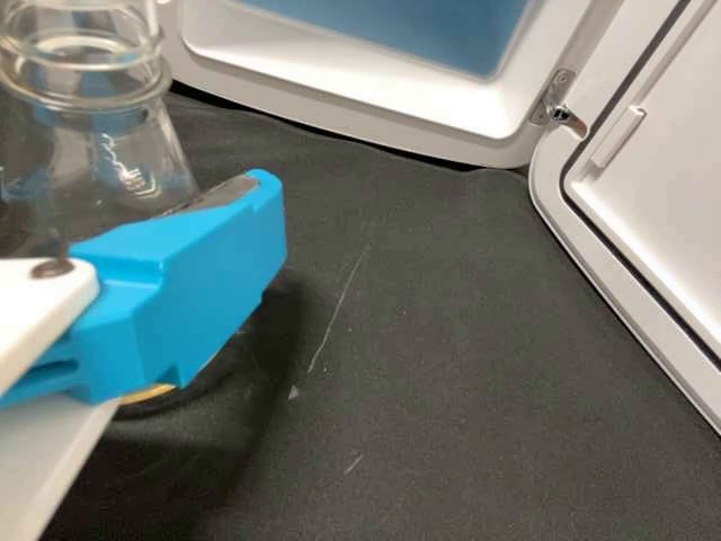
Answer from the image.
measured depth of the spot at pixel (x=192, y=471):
16.3 cm.
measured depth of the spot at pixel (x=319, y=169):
28.9 cm.
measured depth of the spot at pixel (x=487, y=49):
36.0 cm.
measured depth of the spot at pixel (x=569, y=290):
27.2 cm.
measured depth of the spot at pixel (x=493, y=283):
26.1 cm.
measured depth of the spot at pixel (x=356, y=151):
31.1 cm.
